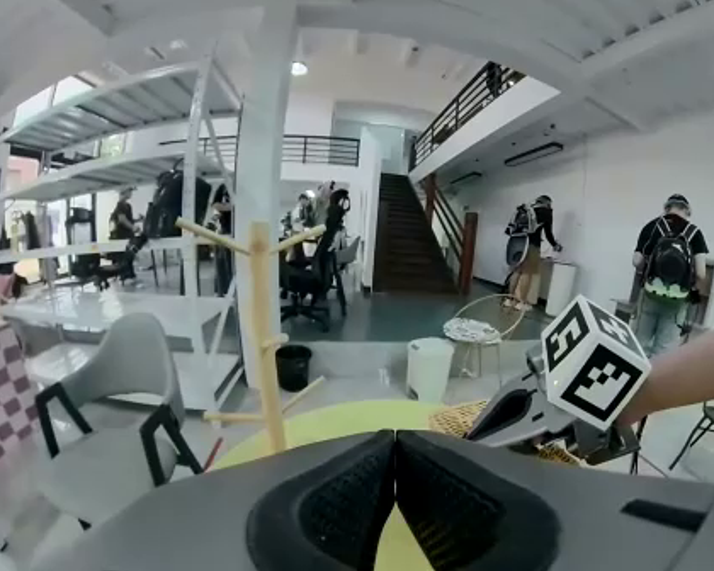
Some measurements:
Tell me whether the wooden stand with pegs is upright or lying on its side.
The wooden stand is upright.

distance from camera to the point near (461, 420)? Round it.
33 centimeters

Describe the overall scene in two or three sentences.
This is a wide-angle view of a bright, white-walled indoor space with metal shelving on the left, a staircase at the back and a railed upper level. Several people are standing around the room, at least two of them wearing backpacks. In the foreground, dark gripper jaws sit in front of a yellow-green round surface with a wooden stand, and an arm reaches in from the right with a device carrying a cube of black-and-white markers.

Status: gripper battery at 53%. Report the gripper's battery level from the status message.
The gripper battery is at 53%.

